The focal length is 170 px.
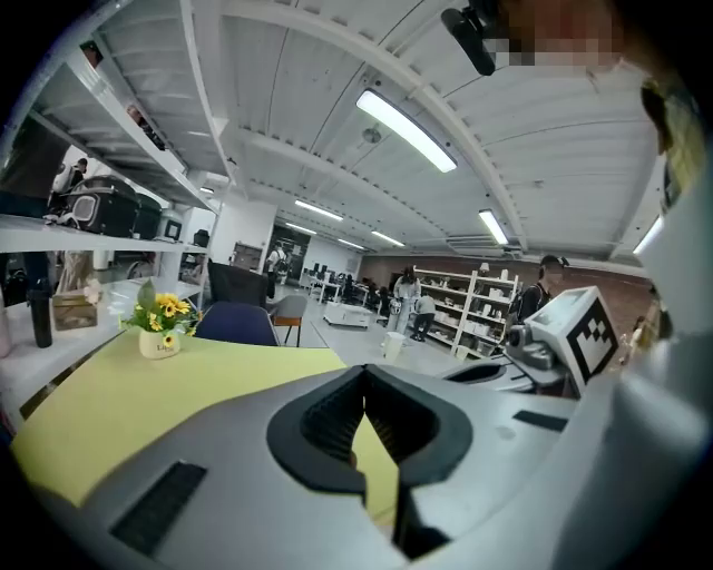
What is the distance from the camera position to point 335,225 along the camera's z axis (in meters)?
4.988

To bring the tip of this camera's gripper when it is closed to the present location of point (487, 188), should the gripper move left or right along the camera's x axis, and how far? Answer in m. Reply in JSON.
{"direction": "right", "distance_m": 1.749}

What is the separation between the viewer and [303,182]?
11.003ft

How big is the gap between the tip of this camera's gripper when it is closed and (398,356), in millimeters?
2914

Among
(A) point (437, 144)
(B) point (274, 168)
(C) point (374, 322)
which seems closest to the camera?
(A) point (437, 144)

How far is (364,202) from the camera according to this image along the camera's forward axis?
3.675m

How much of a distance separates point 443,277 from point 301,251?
4.340 metres

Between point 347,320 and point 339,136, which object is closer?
point 339,136

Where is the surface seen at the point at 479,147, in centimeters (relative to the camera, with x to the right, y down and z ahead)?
(132.0, -149.3, 129.6)

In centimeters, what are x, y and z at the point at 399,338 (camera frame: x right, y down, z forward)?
(62.6, 85.8, 248.9)

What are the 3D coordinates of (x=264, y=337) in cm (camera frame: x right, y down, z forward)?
(-48.7, 28.2, 78.3)

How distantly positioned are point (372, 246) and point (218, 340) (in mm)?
5240

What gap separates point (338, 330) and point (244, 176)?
13.907 ft

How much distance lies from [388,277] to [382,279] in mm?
194

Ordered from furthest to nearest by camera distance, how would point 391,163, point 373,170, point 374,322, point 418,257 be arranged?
point 418,257, point 374,322, point 373,170, point 391,163

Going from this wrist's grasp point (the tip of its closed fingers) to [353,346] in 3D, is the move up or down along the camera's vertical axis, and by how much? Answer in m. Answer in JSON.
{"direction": "down", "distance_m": 1.003}

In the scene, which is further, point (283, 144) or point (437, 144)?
point (283, 144)

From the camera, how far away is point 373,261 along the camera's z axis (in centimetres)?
575.7

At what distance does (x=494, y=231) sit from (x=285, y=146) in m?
3.689

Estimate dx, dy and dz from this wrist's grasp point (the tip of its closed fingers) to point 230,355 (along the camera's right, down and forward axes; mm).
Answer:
(-425, 181, 333)

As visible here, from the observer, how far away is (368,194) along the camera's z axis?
9.656 feet

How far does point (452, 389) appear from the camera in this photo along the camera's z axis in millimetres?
62

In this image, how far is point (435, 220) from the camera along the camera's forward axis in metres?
3.616

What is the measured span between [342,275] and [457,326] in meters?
3.398

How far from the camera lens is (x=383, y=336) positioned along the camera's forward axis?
3618mm

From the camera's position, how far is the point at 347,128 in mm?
1697
